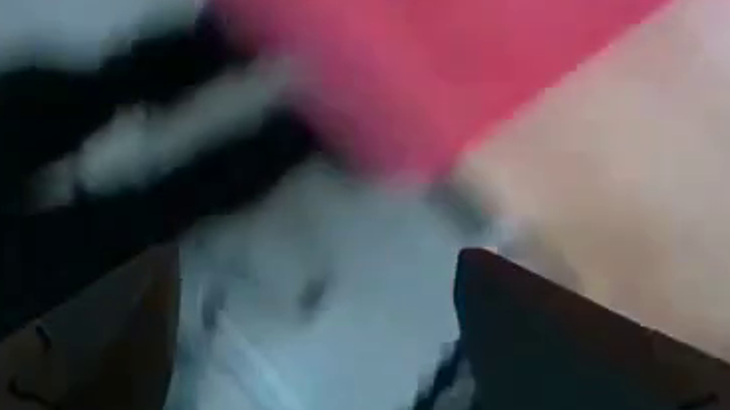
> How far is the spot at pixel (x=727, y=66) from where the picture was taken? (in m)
0.252
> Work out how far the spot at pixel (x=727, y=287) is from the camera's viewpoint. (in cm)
28.7
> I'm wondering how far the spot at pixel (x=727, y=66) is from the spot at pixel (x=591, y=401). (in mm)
216
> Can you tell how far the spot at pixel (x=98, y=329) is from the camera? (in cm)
7.0
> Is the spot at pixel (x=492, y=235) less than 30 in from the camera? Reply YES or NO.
YES
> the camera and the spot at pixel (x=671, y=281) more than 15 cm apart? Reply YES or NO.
YES
